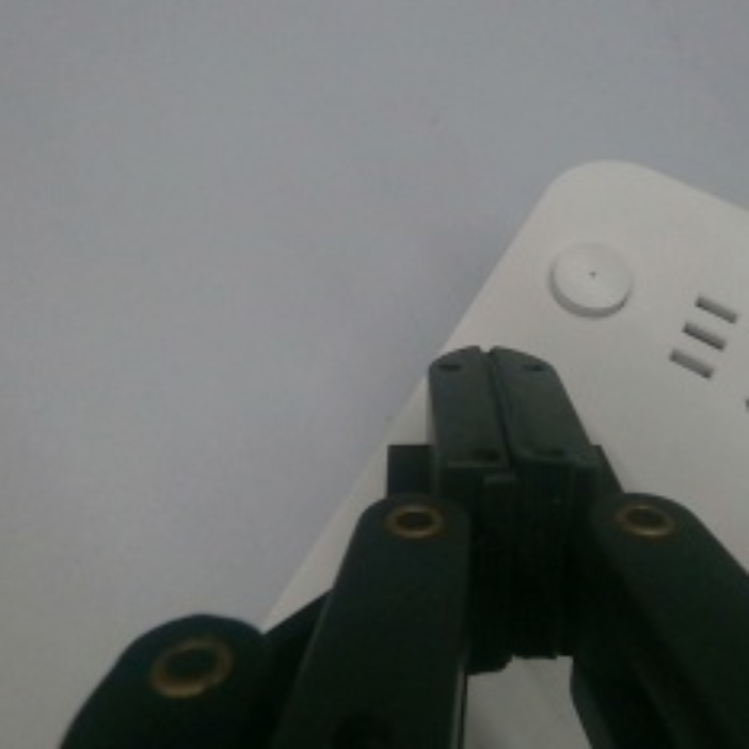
Prompt: Judging by the photo, is the socket more to the left or more to the right than the round button?
Response: right

Prompt: Is the round button more than 1 in wide from edge to edge? Yes or no?
Response: no

